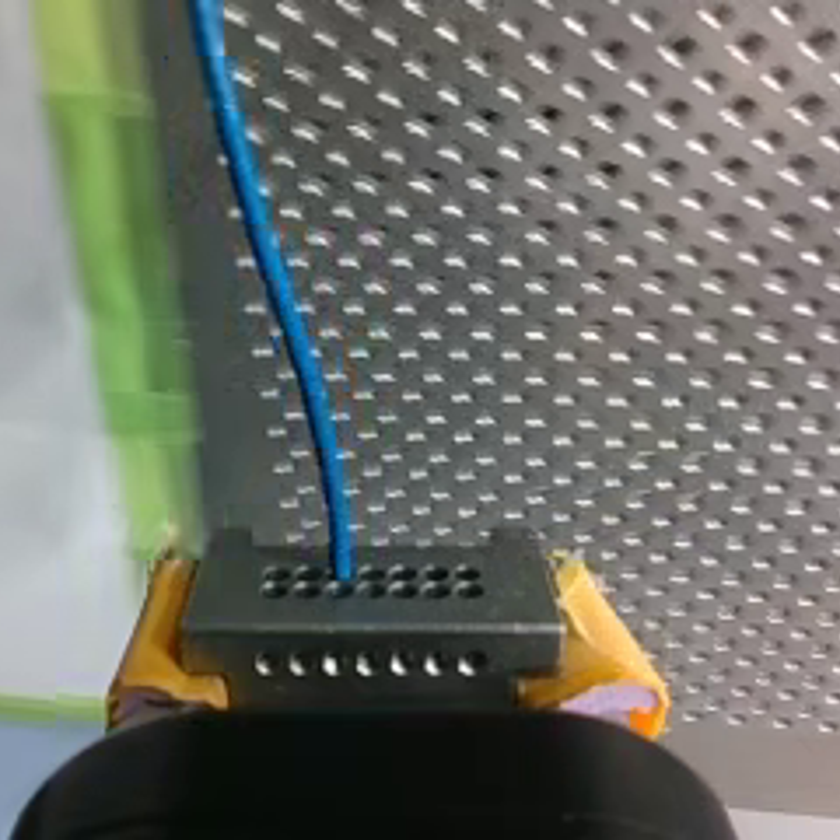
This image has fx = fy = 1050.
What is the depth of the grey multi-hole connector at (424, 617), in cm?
12.3
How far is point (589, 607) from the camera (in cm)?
13.3
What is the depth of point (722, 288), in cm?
37.2
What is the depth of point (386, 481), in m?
0.452
